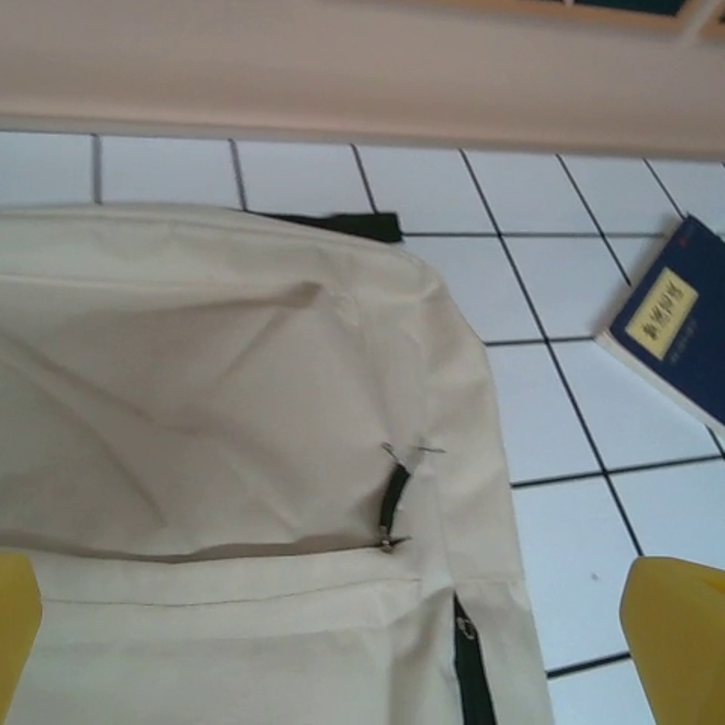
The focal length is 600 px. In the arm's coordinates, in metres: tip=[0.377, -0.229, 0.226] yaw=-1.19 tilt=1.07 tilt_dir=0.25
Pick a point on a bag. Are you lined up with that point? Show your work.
Bag: at (224, 416)
Where the gripper would land if lowered vertically: (220, 694)
Offset right in the picture ≈ -0.011 m
Offset up in the picture ≈ 0.124 m
Picture right, in the arm's axes = (cos(yaw), sin(yaw)) = (cos(-1.19), sin(-1.19)) = (0.372, -0.928)
Picture up, in the arm's axes = (-sin(yaw), cos(yaw)) = (0.928, 0.372)
Move = offset right × picture right + offset up × picture up = -0.011 × (0.372, -0.928) + 0.124 × (0.928, 0.372) = (0.111, 0.056) m
New position = tip + move = (0.377, -0.229) + (0.111, 0.056) = (0.488, -0.173) m
Length of the move = √(0.111² + 0.056²) = 0.124 m
Lined up (within 0.02 m)? 0.124 ≥ 0.02, so no
